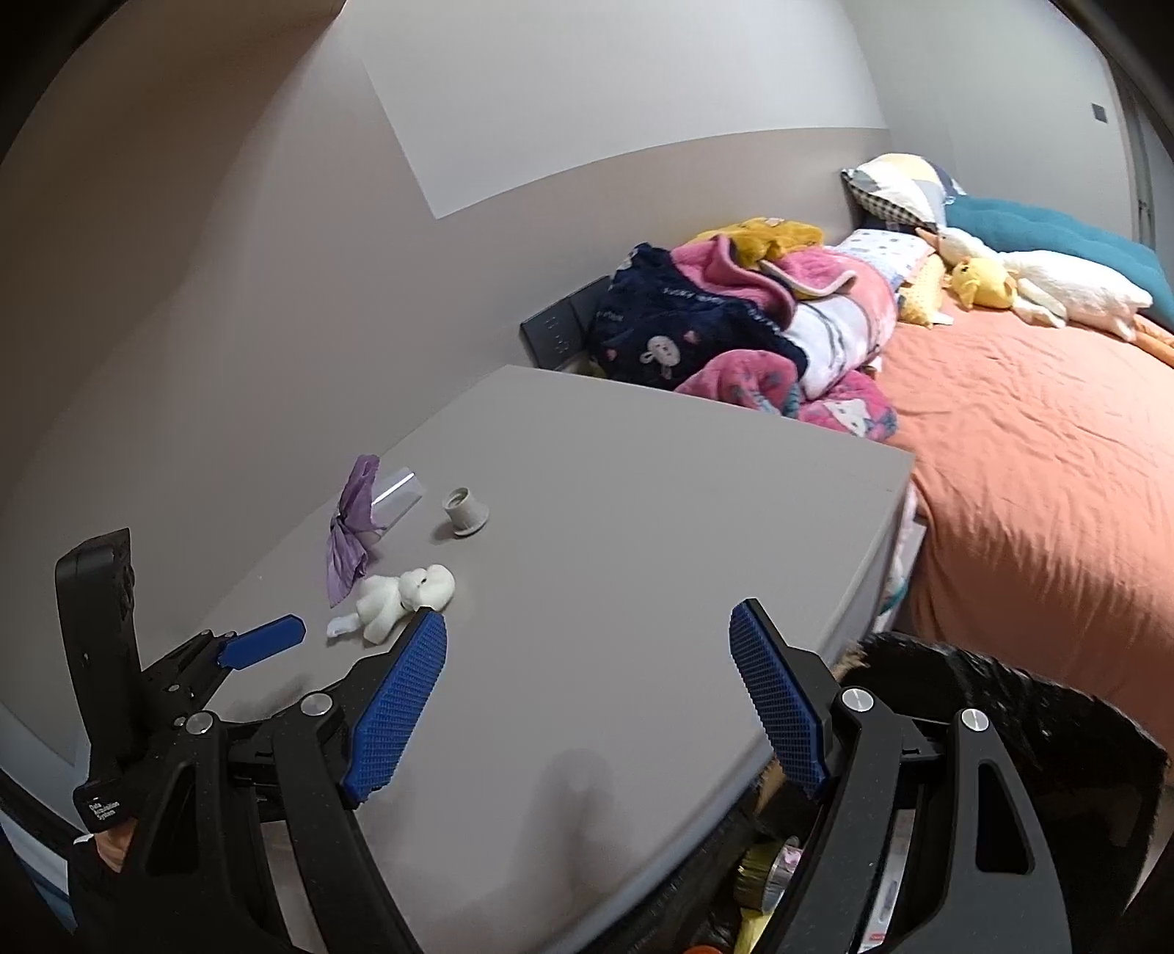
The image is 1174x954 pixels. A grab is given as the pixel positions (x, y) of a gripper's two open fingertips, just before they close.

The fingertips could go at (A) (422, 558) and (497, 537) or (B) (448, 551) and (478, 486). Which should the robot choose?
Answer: B

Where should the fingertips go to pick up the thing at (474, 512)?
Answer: [[444, 534], [495, 497]]

